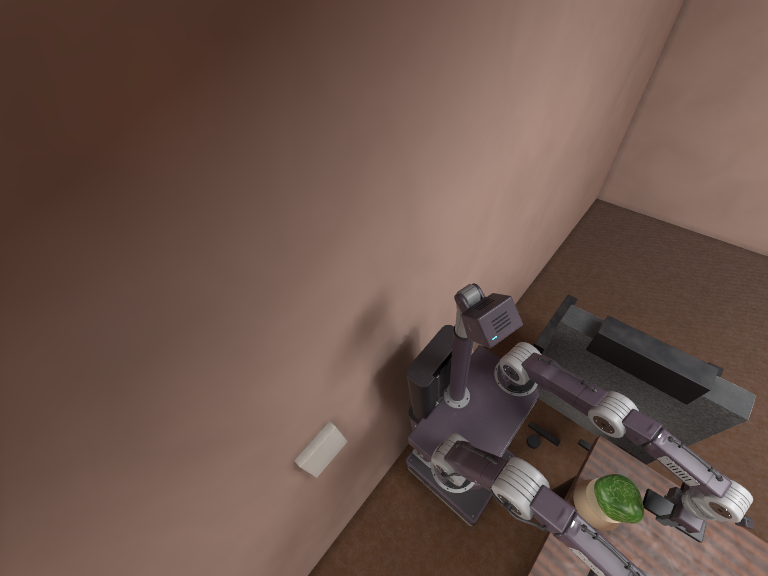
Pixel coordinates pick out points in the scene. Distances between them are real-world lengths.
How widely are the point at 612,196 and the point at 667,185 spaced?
1.319 ft

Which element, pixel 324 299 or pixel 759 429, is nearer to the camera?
pixel 324 299

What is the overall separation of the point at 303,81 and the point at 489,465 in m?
0.84

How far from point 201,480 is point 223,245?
0.55 meters

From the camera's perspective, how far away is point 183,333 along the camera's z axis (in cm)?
54.5

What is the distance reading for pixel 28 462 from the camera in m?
0.46

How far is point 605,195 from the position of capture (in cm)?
313.5

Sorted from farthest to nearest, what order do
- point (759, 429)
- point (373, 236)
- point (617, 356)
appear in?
1. point (759, 429)
2. point (617, 356)
3. point (373, 236)

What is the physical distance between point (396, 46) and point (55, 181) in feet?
1.71

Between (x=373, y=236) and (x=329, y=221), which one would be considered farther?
(x=373, y=236)

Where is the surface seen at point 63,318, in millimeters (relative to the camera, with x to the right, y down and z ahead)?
(-374, 36, 410)

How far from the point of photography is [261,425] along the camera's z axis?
2.726 ft

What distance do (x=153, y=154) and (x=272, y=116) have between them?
162 mm

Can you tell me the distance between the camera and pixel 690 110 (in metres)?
2.37

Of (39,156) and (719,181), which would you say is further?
(719,181)

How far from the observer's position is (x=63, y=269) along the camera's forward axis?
1.271ft

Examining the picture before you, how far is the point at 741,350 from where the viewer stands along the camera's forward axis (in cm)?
223.5

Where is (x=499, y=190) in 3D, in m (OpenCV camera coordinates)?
(0.418, -0.353, 1.273)

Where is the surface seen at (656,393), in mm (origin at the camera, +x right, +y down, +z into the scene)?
(864, 335, 1114)

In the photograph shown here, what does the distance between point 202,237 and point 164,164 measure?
10.9 centimetres

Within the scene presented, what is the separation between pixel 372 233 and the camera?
80.0cm

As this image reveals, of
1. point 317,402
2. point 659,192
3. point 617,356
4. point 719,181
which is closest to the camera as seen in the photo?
point 317,402

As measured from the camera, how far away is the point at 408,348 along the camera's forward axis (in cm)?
134.1
